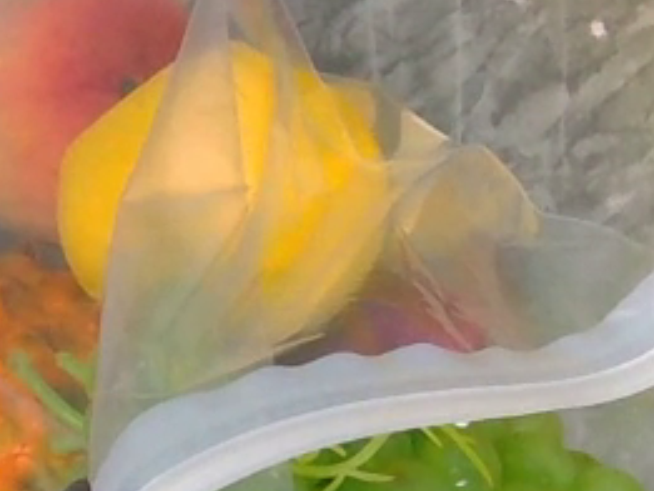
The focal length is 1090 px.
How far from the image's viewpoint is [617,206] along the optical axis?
0.38m

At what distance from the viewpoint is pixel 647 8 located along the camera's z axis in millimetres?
384

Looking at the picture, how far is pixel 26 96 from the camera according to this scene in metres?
0.31

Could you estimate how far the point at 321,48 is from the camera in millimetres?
361

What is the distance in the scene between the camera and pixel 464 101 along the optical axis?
0.37 m

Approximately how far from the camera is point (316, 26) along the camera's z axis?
1.184 feet

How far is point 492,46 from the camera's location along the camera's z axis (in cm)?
37.3

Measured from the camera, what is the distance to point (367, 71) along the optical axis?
1.193 feet
